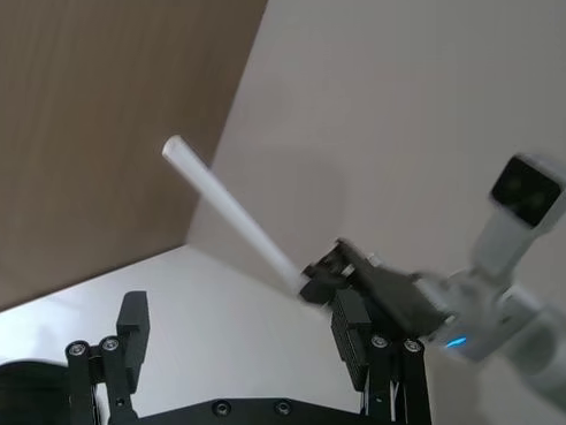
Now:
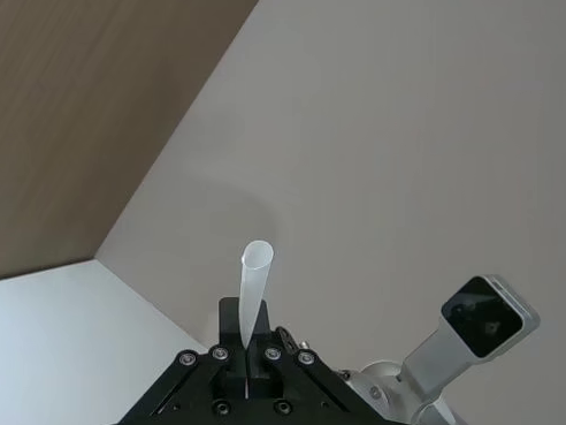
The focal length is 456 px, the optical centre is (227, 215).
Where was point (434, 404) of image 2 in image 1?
[513, 291]
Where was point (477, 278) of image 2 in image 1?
[514, 159]
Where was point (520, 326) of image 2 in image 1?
[559, 191]
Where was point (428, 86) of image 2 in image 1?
[463, 1]
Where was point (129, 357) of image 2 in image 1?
[230, 319]
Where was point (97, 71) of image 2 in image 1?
[146, 71]
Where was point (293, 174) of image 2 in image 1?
[347, 123]
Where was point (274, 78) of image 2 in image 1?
[309, 38]
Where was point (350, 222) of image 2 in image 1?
[413, 155]
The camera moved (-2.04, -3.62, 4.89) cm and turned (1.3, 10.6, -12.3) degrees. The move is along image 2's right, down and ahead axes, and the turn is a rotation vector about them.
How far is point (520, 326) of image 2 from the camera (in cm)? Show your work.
Same point in image 1: (559, 191)
Lens distortion: too large to triangulate
Estimated depth ~ 27.3 cm
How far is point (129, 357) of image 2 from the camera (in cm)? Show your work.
Same point in image 1: (230, 319)
Lens distortion: small
Without the rotation = (230, 319) rotated by (-1.3, -10.6, 12.3) degrees = (121, 321)
Shift in y = 321 - 357 = -36 px
Pixels from centre = 321 - 215 = 106 px
Depth = (focal length * move down - pixels from centre * move ahead) / shift = (456 * (-3.62) - 106 * 4.89) / (-36) = (-1650.72 - 518.34) / (-36) = -2169.06 / (-36) = 60.3 cm
